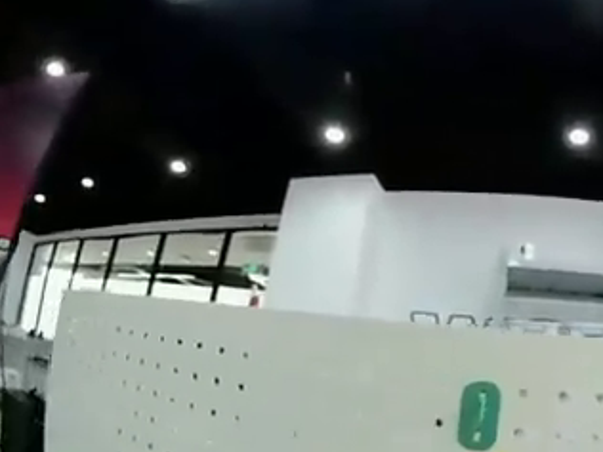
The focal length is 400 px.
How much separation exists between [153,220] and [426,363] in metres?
5.322

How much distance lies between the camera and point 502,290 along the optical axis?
1850 mm

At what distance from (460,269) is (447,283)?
13.6 cm

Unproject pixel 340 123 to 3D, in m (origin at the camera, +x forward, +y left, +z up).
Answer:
(3.050, -0.273, 0.800)

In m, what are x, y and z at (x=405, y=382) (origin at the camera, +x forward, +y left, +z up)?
(0.240, -0.066, -0.101)

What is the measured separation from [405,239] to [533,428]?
280.3 centimetres

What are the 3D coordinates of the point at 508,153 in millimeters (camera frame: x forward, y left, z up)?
(2662, -1472, 590)

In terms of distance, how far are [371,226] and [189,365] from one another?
2641 millimetres

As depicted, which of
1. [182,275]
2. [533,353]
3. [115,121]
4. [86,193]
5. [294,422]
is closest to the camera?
[533,353]

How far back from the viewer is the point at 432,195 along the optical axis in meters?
2.991

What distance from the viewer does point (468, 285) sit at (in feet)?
8.401

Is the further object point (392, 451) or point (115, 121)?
point (115, 121)

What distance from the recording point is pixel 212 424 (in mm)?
297

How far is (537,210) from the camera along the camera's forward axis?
101.18 inches

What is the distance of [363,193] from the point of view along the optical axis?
292.3 centimetres

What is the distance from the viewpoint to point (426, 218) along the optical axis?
292.6 cm

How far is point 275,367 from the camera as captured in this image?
0.289 meters

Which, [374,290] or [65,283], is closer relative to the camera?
[374,290]

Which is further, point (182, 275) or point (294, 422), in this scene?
point (182, 275)

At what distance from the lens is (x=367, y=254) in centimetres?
282.2

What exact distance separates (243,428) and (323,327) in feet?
0.339

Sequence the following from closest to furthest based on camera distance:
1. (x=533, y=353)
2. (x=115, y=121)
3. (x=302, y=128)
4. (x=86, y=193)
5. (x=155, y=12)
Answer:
(x=533, y=353), (x=155, y=12), (x=302, y=128), (x=115, y=121), (x=86, y=193)

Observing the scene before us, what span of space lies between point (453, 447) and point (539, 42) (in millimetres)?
2402
